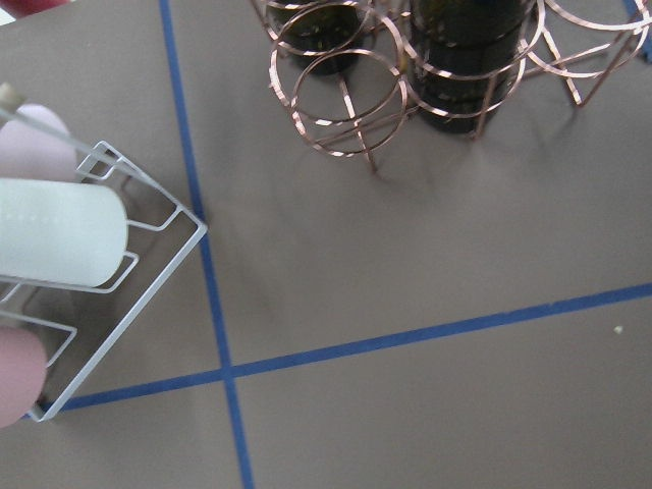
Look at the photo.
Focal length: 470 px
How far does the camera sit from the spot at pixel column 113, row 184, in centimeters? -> 44.2 cm
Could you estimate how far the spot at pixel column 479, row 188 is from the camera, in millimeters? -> 385 mm
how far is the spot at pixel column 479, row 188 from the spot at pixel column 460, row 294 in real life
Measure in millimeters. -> 88 mm
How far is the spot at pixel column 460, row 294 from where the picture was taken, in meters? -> 0.375 m
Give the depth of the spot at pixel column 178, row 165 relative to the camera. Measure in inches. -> 17.1 in
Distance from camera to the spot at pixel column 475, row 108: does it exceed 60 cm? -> No
